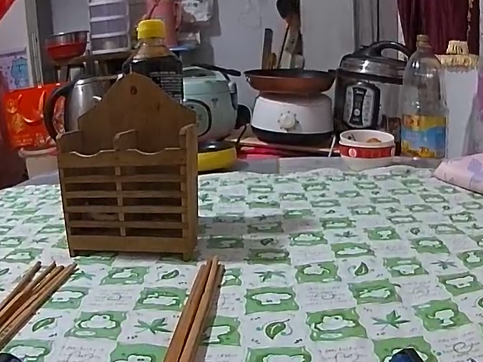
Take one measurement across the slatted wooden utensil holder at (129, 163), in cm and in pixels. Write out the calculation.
Real size ≈ 15.2 cm
Edge pixels: (58, 167), (197, 166)
Apparent size = √((197 - 58)² + (167 - 166)²) = 139 px
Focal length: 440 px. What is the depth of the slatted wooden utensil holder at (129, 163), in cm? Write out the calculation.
Distance from the camera = focal length × real size / apparent size = 440 × 15.2 / 139 = 48.1 cm
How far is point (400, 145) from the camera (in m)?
0.91
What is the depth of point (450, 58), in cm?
94.7
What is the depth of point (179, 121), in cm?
48.5
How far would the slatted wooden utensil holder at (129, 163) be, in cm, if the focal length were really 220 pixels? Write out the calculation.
Distance from the camera = focal length × real size / apparent size = 220 × 15.2 / 139 = 24.1 cm
